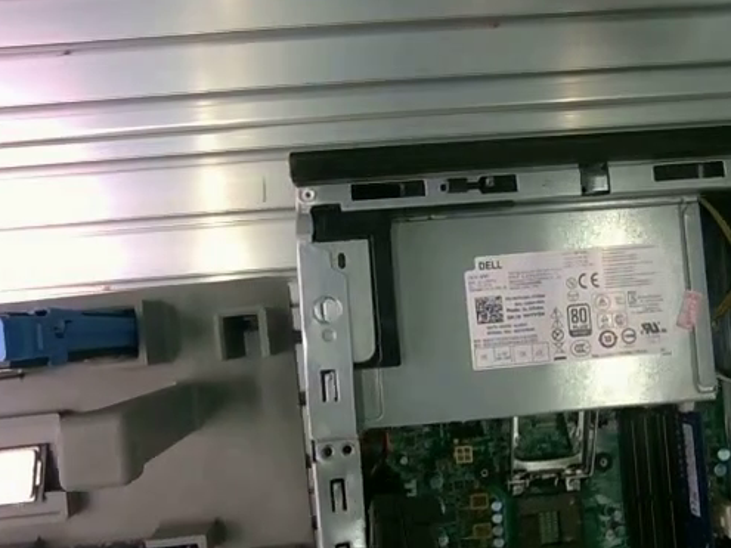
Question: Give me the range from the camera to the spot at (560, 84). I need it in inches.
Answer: Estimated at 16 in.

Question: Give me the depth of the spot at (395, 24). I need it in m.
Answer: 0.40 m or so.

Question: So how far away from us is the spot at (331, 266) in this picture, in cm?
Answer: Approximately 21 cm.

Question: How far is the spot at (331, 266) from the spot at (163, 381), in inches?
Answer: About 8 in.

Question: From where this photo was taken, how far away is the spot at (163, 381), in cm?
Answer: Depth: 36 cm.

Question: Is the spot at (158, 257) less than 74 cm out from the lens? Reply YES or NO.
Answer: YES

